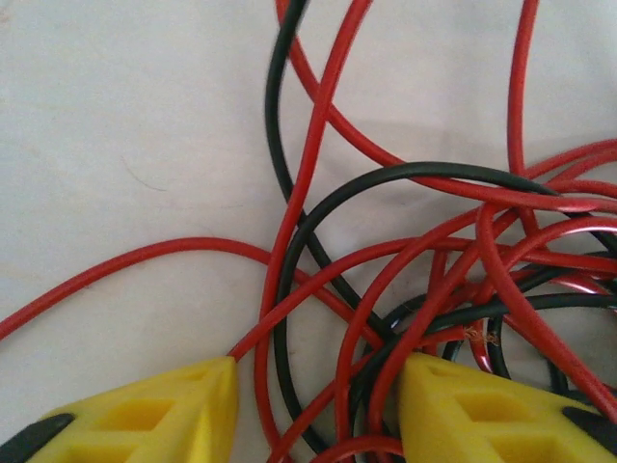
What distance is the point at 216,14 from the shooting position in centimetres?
9.1

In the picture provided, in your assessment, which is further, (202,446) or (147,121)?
(147,121)

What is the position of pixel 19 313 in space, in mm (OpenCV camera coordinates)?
(-65, 18, 84)

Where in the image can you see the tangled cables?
[440, 289]

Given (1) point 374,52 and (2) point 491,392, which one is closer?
(2) point 491,392

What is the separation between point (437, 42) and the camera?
0.323 ft

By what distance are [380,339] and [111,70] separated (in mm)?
89

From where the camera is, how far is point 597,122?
0.10 meters

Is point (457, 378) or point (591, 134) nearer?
point (457, 378)

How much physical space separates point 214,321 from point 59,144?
55 millimetres

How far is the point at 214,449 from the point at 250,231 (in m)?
0.05

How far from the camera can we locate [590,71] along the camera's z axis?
10.4 cm

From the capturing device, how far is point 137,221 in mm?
89

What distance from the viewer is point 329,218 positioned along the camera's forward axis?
95 millimetres

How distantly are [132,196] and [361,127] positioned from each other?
5.8 centimetres

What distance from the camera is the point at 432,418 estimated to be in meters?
0.06

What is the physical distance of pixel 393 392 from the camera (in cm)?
9.1

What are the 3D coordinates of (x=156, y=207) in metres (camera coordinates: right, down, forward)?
(-0.036, -0.005, 0.089)
